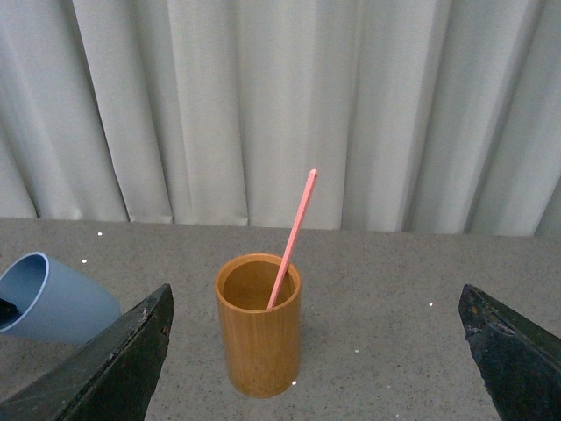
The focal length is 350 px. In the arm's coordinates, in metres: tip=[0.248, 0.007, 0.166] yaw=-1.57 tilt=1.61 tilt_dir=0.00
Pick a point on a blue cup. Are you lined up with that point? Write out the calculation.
Blue cup: at (63, 307)
Spot straight below the gripper: below the picture
Error right in the picture ≈ -0.217 m
Error up in the picture ≈ 0.168 m
Picture right, in the arm's axes = (cos(yaw), sin(yaw)) = (cos(-1.57), sin(-1.57)) = (0.001, -1.000)
Picture up, in the arm's axes = (-sin(yaw), cos(yaw)) = (1.000, 0.001)
Move = error right × picture right + error up × picture up = -0.217 × (0.001, -1.000) + 0.168 × (1.000, 0.001) = (0.168, 0.217) m
New position = tip + move = (0.248, 0.007) + (0.168, 0.217) = (0.416, 0.224) m
Length of the move = √(0.168² + 0.217²) = 0.274 m
Lined up (within 0.02 m)? 0.274 ≥ 0.02, so no
